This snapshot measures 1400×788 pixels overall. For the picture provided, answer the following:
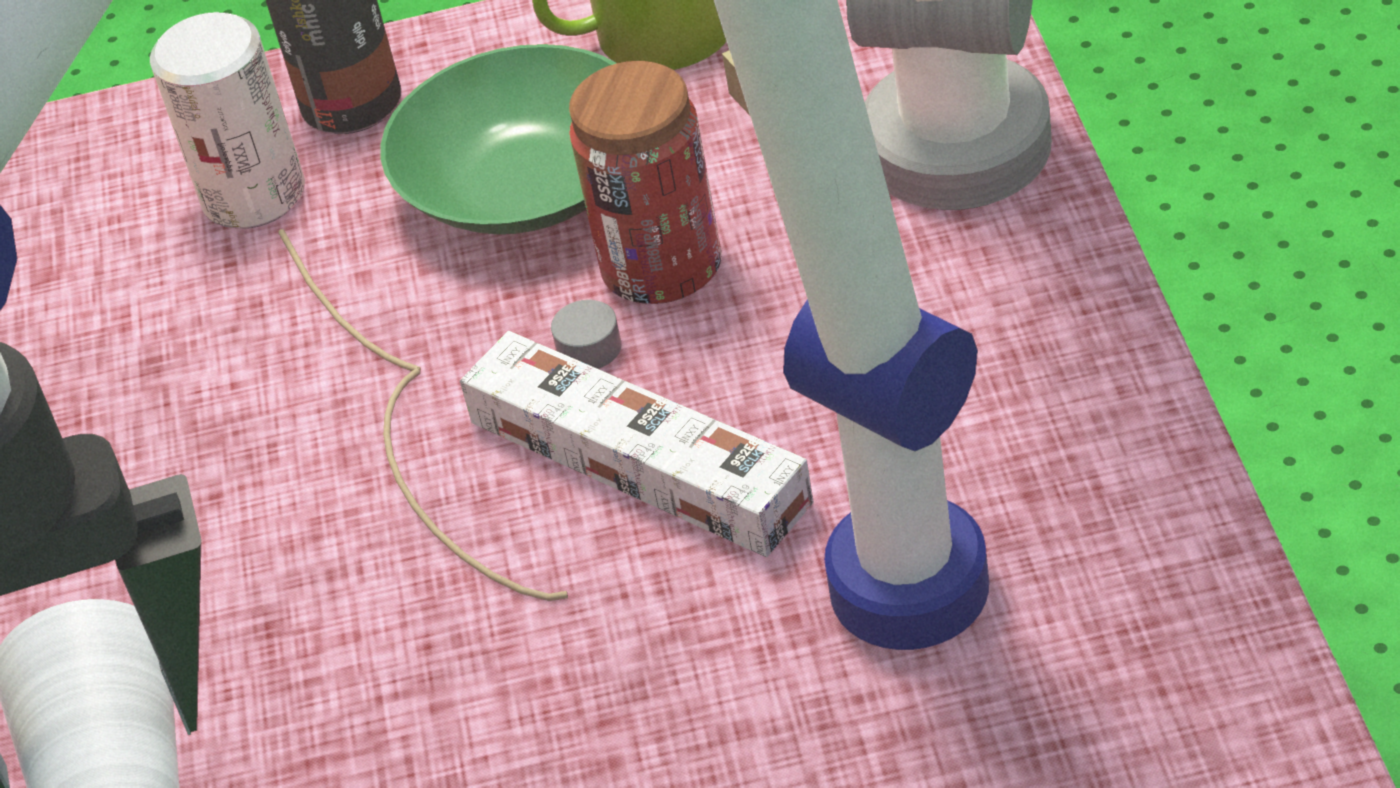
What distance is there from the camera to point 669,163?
1535 millimetres

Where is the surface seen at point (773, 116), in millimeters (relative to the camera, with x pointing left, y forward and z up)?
(-30, 1154, 115)

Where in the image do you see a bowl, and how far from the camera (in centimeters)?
(492, 140), 172.8 centimeters

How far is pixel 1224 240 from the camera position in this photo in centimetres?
276.8

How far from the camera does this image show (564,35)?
69.57 inches

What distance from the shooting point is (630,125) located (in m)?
1.523

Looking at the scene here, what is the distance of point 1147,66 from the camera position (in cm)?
296.7

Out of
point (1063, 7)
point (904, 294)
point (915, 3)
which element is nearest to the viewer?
point (904, 294)

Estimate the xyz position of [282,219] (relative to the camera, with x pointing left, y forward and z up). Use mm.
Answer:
(256, 1711, 107)

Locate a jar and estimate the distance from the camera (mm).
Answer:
(644, 182), 1538 mm

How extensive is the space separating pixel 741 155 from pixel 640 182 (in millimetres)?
169

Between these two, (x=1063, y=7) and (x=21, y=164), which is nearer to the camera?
(x=21, y=164)

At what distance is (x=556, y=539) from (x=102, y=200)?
1.434 feet

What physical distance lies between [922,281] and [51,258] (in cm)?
54.0

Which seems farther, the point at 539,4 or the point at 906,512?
the point at 539,4

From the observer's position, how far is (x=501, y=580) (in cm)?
147.7

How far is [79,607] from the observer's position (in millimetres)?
1010

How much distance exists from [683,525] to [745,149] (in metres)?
0.303

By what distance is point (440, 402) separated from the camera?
158.1 cm
